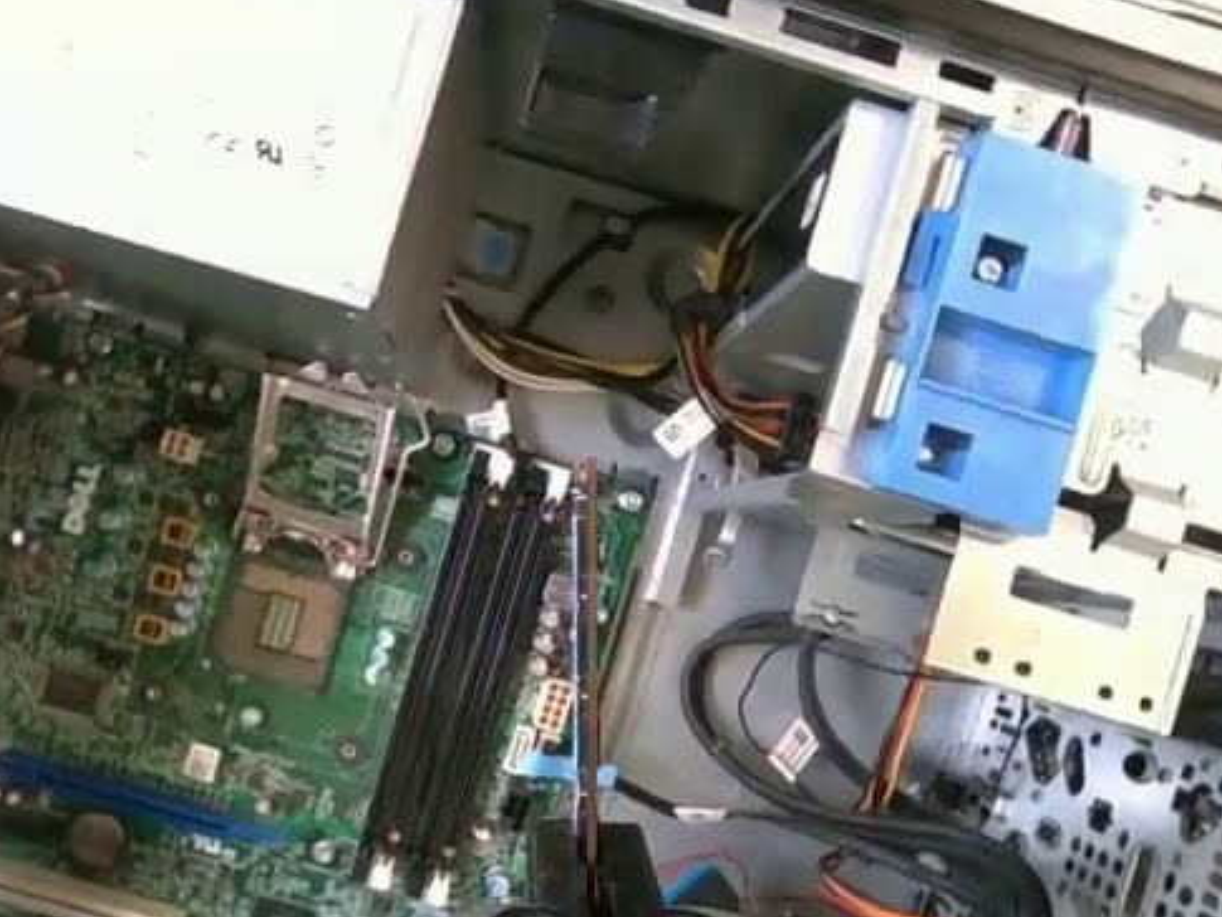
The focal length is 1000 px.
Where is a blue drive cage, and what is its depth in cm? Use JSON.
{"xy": [1011, 270], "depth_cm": 22.1}
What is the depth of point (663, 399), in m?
0.367
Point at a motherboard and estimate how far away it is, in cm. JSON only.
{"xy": [255, 658], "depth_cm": 36.5}
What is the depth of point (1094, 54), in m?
0.213
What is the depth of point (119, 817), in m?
0.366
